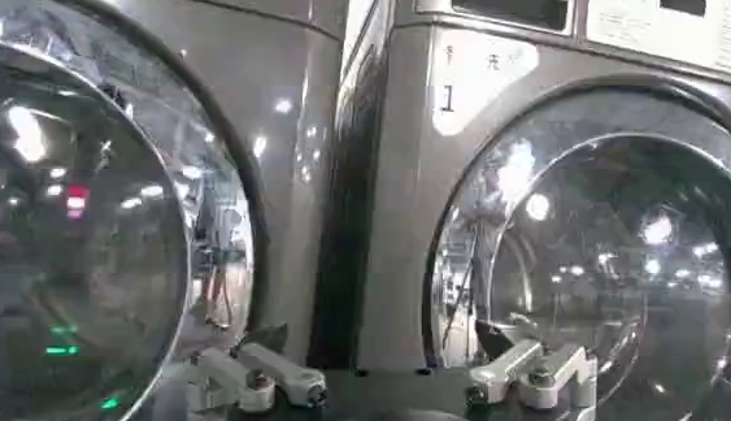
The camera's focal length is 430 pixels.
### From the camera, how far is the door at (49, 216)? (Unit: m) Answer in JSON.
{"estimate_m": 0.515}

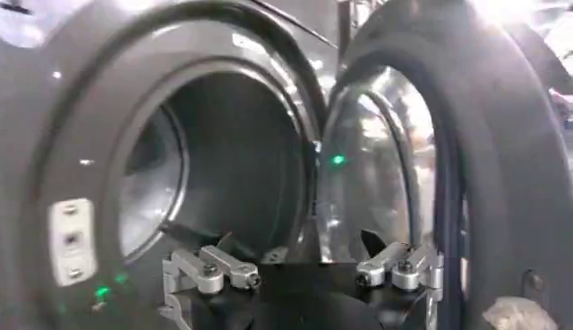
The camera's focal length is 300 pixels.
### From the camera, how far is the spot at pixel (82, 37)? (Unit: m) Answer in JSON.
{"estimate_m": 0.272}

